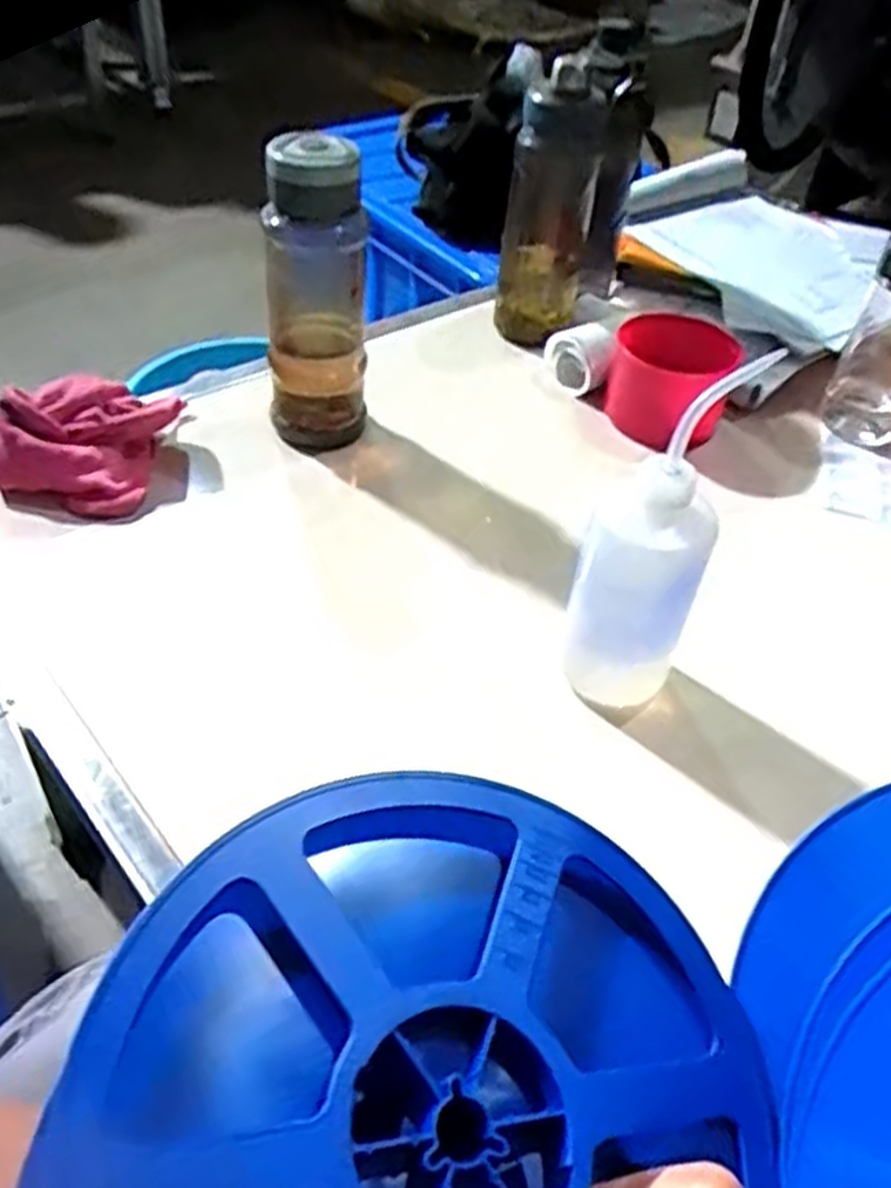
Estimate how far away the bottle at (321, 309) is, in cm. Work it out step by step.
Edge pixels: (315, 130), (313, 452)
Real size ≈ 24.2 cm
Size in pixels = √((315 - 313)² + (452 - 130)²) = 322 px
Focal length ≈ 940 px
Depth = focal length × real size / size in pixels = 940 × 24.2 / 322 = 70.6 cm
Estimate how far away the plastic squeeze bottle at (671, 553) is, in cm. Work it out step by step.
Edge pixels: (744, 364), (614, 713)
Real size ≈ 21.3 cm
Size in pixels = √((744 - 614)² + (713 - 364)²) = 372 px
Depth = focal length × real size / size in pixels = 940 × 21.3 / 372 = 53.8 cm
